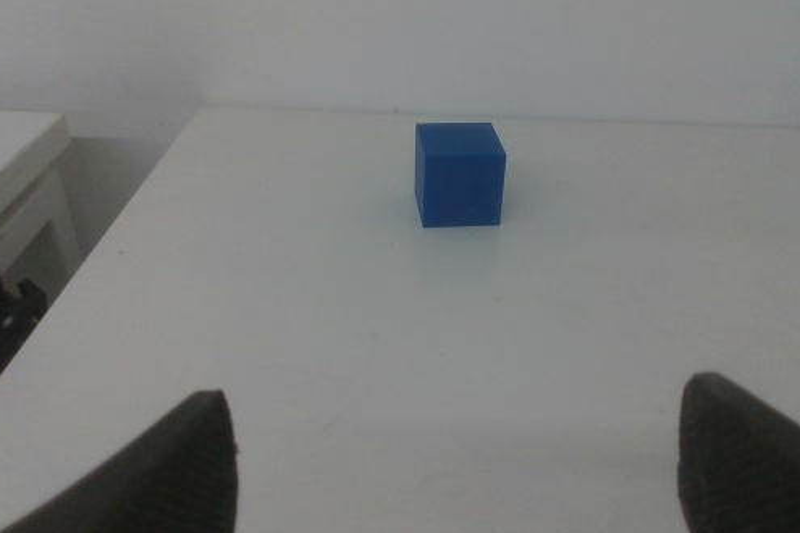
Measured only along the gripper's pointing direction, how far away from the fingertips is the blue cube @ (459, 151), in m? 0.339
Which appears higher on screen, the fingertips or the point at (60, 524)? the fingertips
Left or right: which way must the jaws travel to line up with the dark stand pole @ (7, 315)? left
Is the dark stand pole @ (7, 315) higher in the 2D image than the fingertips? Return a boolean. true
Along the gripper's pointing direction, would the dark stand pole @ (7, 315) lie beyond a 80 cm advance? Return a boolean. false
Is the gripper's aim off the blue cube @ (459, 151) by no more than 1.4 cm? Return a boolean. false
